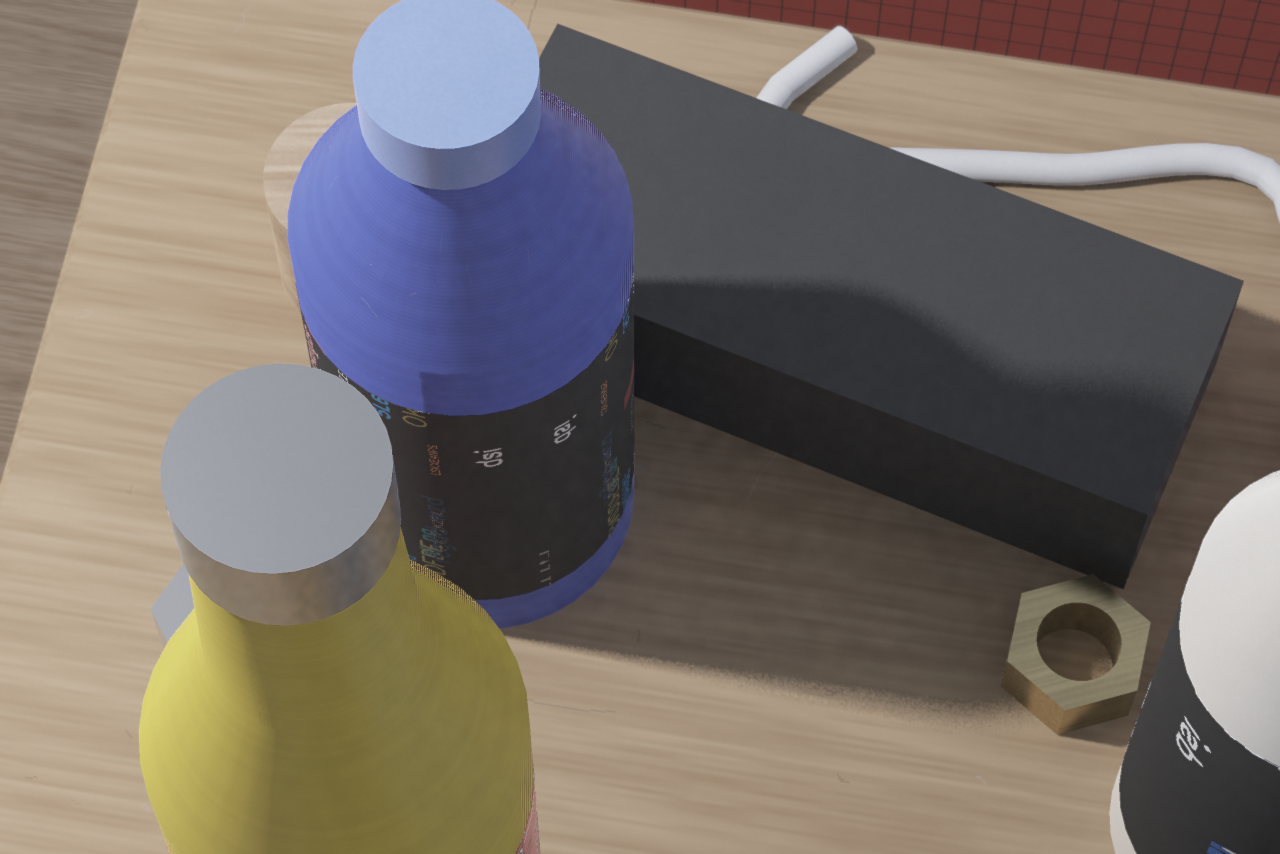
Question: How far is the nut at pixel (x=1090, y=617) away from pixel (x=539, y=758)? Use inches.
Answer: 4.4 in

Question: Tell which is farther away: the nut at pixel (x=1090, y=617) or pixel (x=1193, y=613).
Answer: the nut at pixel (x=1090, y=617)

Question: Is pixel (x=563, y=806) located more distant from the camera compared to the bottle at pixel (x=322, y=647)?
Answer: yes

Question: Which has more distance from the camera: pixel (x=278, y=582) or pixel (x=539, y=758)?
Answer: pixel (x=539, y=758)

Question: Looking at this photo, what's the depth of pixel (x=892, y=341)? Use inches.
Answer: 26.2 in

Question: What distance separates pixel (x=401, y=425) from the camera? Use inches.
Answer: 23.6 in

